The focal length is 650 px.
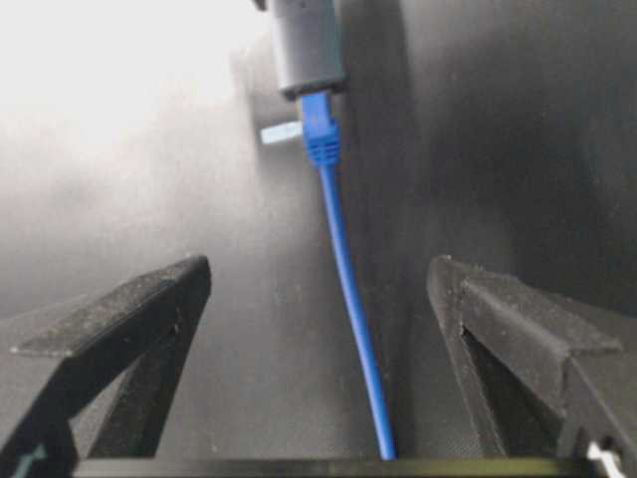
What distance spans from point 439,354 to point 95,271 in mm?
140

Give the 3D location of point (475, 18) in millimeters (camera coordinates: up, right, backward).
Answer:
(90, 63, -253)

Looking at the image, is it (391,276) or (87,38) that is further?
(87,38)

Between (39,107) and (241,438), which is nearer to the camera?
(241,438)

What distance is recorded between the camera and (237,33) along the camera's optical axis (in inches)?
10.80

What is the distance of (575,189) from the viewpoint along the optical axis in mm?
230

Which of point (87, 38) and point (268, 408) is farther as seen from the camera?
point (87, 38)

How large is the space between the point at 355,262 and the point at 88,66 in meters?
0.152

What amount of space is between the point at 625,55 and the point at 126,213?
0.201m

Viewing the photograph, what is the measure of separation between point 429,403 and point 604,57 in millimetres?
142

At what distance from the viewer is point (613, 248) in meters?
0.223

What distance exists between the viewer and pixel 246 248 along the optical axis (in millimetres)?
250

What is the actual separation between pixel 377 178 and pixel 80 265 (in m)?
0.125

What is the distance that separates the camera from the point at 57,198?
27.3 cm

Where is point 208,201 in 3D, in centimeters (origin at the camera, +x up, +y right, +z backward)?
(1.9, -4.2, -25.8)

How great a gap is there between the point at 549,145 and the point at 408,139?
5.1cm

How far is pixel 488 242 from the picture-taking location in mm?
231

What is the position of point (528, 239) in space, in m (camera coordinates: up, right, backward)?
(0.003, 0.076, -0.229)

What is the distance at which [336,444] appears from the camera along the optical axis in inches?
8.89

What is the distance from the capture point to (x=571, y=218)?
0.228 m

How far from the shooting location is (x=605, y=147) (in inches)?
9.09
